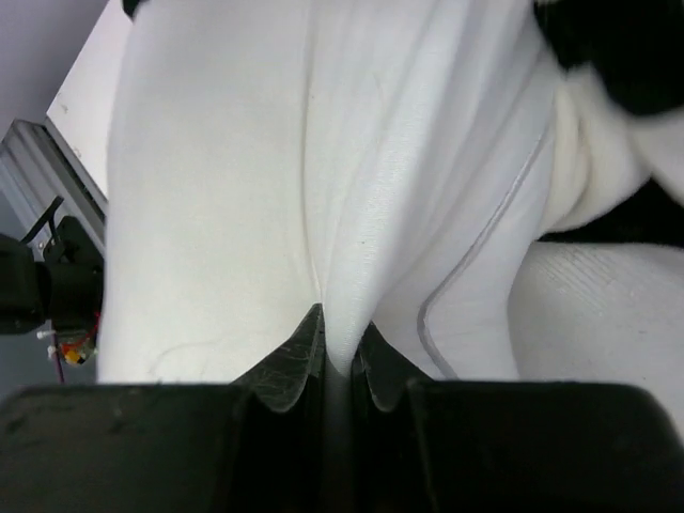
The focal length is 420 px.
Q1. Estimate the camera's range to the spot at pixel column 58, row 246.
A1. 49.0cm

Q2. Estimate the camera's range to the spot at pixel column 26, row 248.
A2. 40.5cm

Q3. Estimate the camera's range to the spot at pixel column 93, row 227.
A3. 47.7cm

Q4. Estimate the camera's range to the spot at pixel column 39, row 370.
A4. 51.6cm

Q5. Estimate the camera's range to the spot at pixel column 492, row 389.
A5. 3.2cm

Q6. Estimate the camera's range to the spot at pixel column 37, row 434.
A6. 3.1cm

